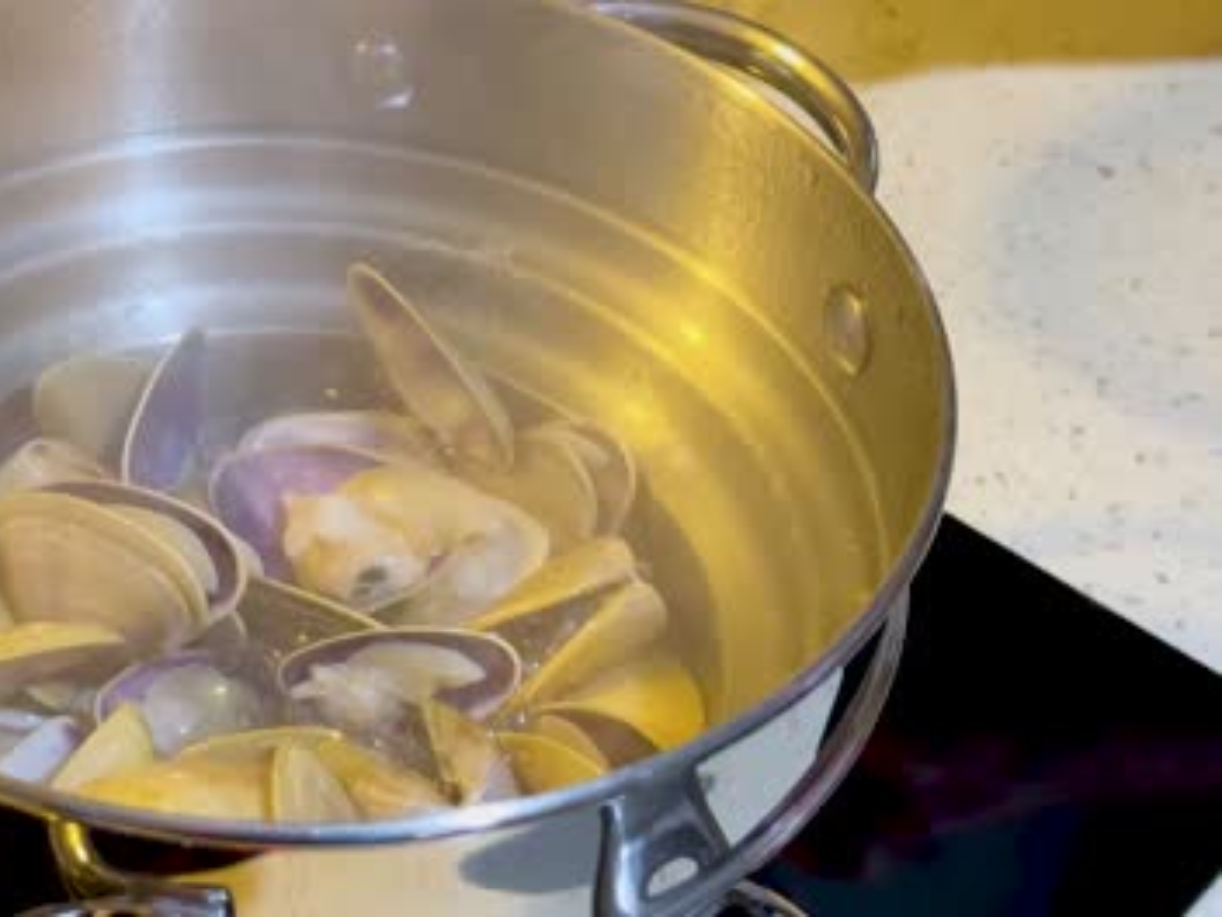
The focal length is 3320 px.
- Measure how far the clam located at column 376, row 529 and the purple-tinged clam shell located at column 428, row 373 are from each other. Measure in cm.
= 4.2
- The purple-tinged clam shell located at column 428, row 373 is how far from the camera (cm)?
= 66.8
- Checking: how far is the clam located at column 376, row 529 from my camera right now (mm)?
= 641
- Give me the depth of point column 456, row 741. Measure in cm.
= 58.3
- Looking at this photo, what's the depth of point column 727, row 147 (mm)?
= 634
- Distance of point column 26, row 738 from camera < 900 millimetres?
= Yes
